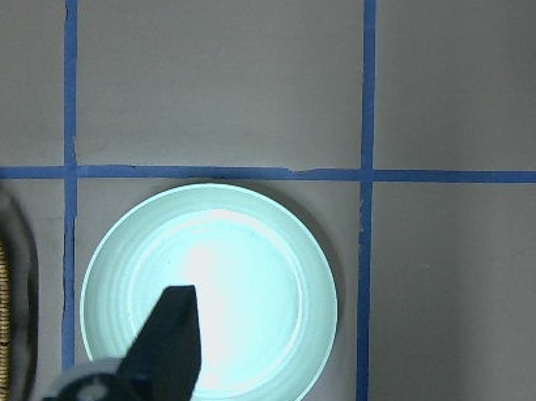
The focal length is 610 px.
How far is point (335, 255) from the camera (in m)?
0.498
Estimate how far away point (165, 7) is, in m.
0.492
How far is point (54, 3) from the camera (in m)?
0.490
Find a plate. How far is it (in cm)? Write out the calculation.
Pixel: (226, 239)
Edge pixels: (113, 227), (316, 379)
Span in pixels = √((316 − 113)² + (379 − 227)²) = 254 px
Real span ≈ 19.9 cm
Depth = focal length × real span / span in pixels = 610 × 19.9 / 254 = 47.8 cm
